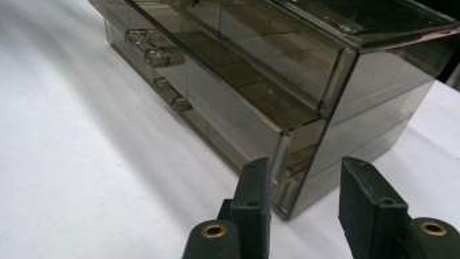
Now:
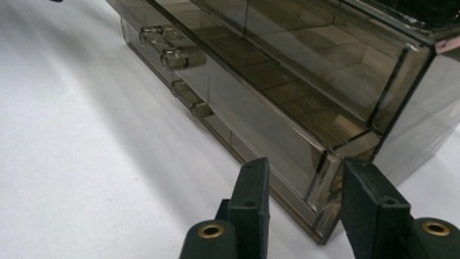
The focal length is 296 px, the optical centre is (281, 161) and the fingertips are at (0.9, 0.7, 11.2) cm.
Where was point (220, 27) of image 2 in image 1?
[198, 32]
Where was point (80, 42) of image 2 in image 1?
[65, 42]
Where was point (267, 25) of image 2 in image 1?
[240, 30]
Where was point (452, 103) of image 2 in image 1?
[393, 98]
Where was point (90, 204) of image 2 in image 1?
[78, 185]
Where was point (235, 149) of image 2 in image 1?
[211, 140]
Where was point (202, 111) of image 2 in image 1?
[182, 106]
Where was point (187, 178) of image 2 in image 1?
[168, 164]
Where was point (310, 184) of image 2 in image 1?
[271, 162]
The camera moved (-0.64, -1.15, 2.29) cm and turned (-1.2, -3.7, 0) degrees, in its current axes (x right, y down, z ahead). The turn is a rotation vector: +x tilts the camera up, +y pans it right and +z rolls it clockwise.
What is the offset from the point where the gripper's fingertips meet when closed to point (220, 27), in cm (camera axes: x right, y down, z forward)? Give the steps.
In image 1: (198, 32)
Lens distortion: small
With the camera's turn undone = (198, 32) rotated by (1.2, 3.7, 0) degrees = (218, 27)
Parallax in x = 218 - 220 = -2 px, too small to triangulate
Depth by eye ≈ 14.3 cm
Right of the camera = (x - centre x) · depth / focal length = (220 - 281) · 14.3 / 296 = -2.9 cm
Down from the camera = (y - centre y) · depth / focal length = (27 - 161) · 14.3 / 296 = -6.5 cm
From the fingertips = (right, down, depth) - fingertips = (-2.9, -6.5, 14.3) - (0.9, 0.7, 11.2) = (-3.8, -7.2, 3.1) cm
Between the fingers? no
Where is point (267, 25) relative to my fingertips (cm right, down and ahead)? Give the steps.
In image 1: (240, 30)
Lens distortion: small, but the shift is too small to rely on once the turn is undone
Depth by eye ≈ 11.9 cm
Right of the camera = (x - centre x) · depth / focal length = (267 - 281) · 11.9 / 296 = -0.6 cm
Down from the camera = (y - centre y) · depth / focal length = (25 - 161) · 11.9 / 296 = -5.5 cm
From the fingertips = (right, down, depth) - fingertips = (-0.6, -5.5, 11.9) - (0.9, 0.7, 11.2) = (-1.5, -6.2, 0.7) cm
Between the fingers? no
